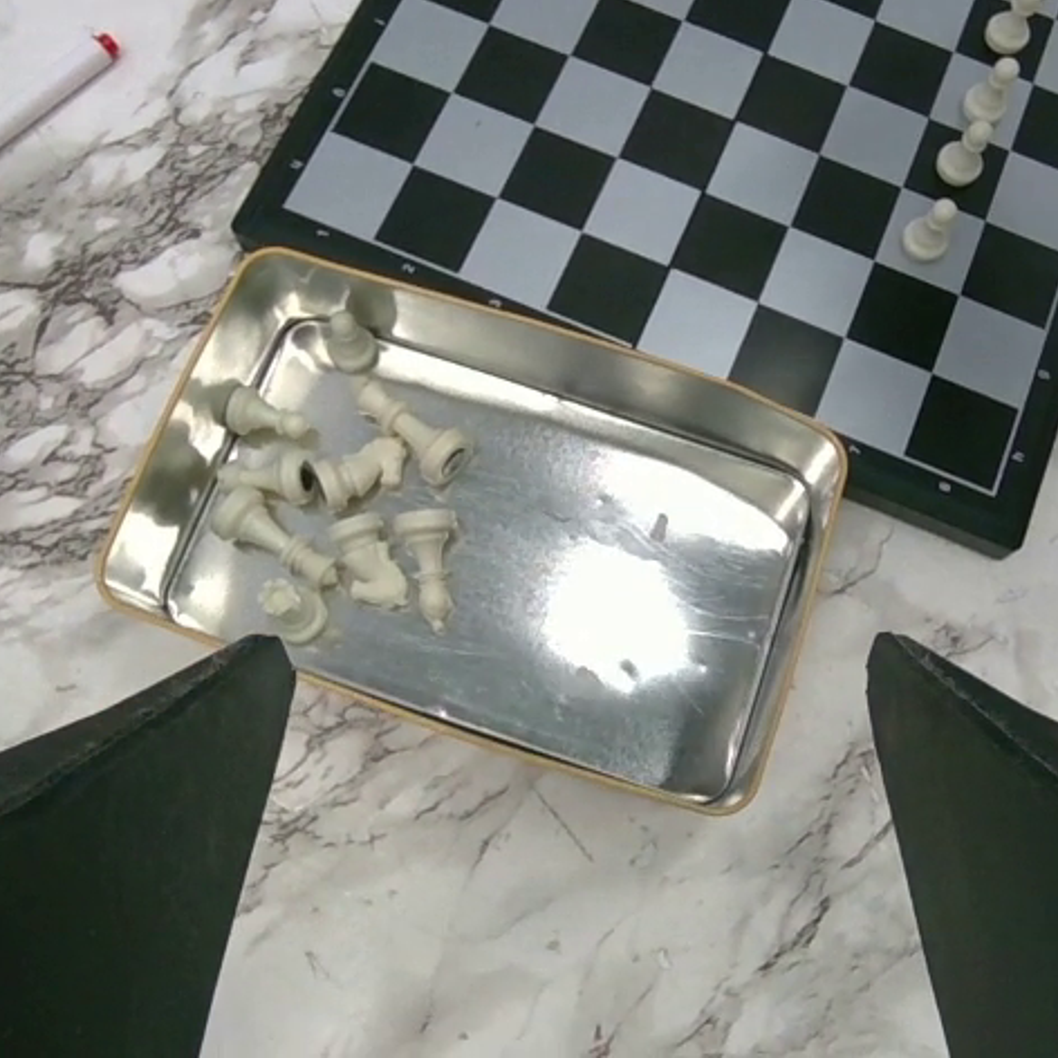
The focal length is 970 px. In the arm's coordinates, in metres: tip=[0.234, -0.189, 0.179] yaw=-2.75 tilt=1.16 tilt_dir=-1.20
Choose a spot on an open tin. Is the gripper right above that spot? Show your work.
Open tin: pixel (653, 633)
Where the gripper would land: (567, 739)
Offset right in the picture ≈ 0.027 m
Offset up in the picture ≈ 0.033 m
Picture right, in the arm's axes = (cos(yaw), sin(yaw)) = (cos(-2.75), sin(-2.75)) = (-0.924, -0.382)
Picture up, in the arm's axes = (-sin(yaw), cos(yaw)) = (0.382, -0.924)
Move = offset right × picture right + offset up × picture up = 0.027 × (-0.924, -0.382) + 0.033 × (0.382, -0.924) = (-0.012, -0.041) m
Goal = tip + move = (0.234, -0.189) + (-0.012, -0.041) = (0.222, -0.230) m
Distance to move = √((-0.012)² + (-0.041)²) = 0.043 m
Lined up (within 0.02 m)? 0.043 ≥ 0.02, so no
